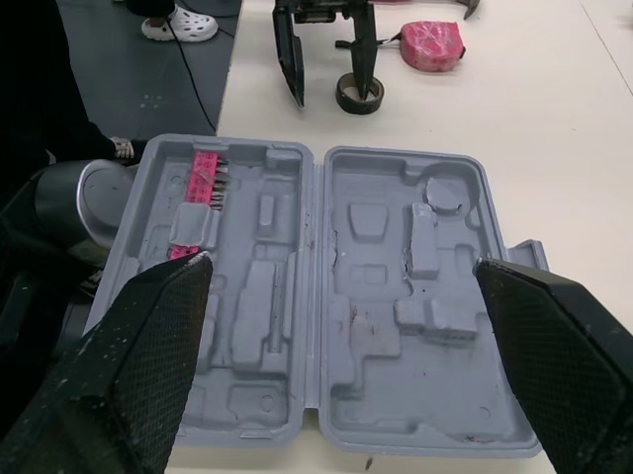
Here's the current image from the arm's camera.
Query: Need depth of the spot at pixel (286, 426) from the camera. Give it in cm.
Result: 19.0 centimetres.
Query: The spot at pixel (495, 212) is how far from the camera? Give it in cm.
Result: That's 26.5 centimetres.
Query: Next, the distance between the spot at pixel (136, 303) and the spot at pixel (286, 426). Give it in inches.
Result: Somewhere around 5.8 inches.
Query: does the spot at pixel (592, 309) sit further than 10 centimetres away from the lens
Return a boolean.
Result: False
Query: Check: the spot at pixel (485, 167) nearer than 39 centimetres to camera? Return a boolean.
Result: True
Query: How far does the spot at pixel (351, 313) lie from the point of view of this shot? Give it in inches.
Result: Approximately 9.2 inches.
